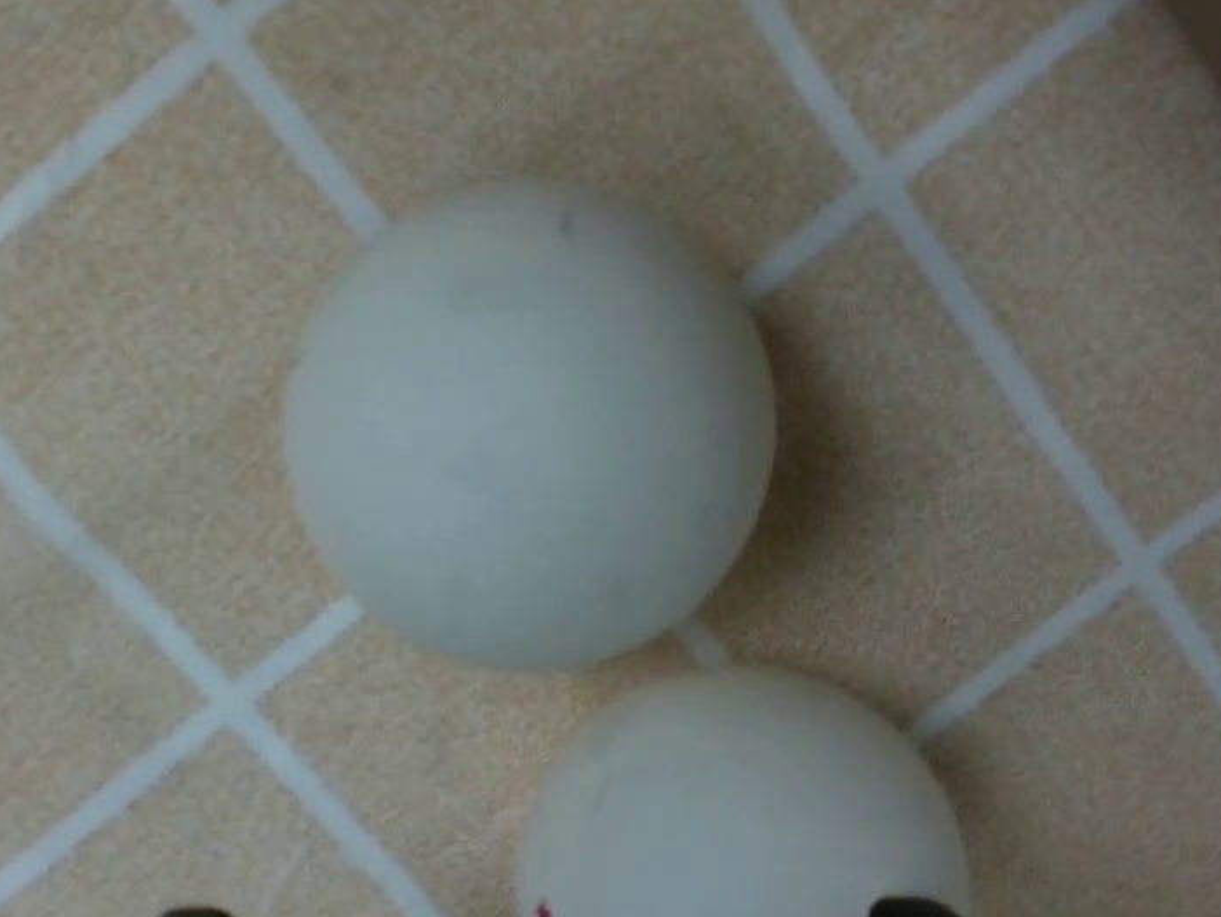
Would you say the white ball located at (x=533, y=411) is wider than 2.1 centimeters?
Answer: yes
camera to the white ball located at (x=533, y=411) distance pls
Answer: It's about 11.4 centimeters away.
